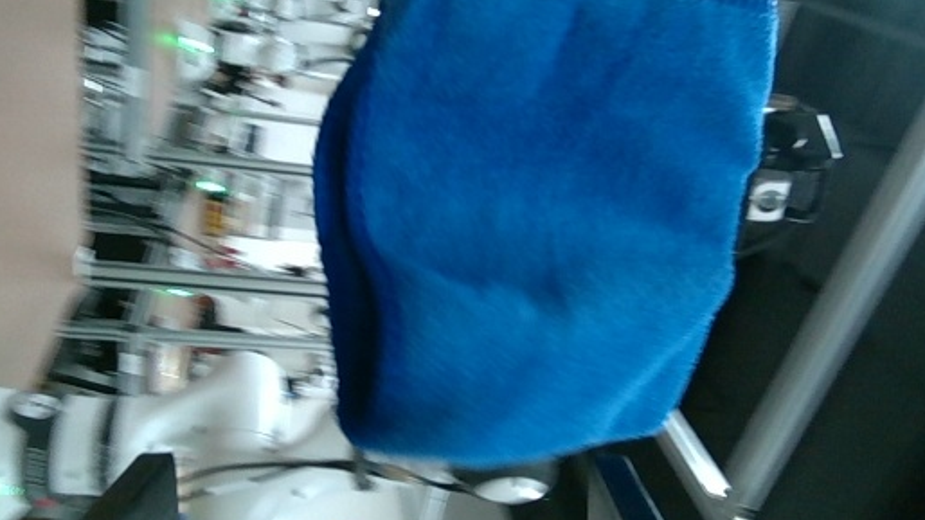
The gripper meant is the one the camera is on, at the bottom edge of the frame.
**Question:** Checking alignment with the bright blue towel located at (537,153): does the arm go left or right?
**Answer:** Right

